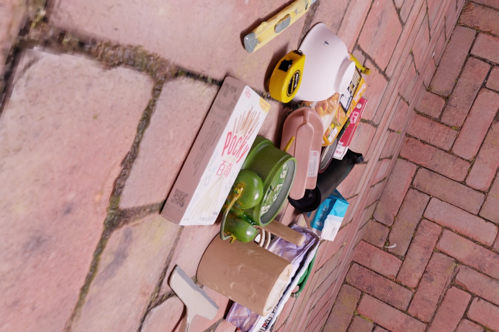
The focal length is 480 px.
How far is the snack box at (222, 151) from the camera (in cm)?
51.2
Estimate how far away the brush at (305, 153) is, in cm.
70.1
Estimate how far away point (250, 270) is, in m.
0.612
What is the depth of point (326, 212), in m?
0.968
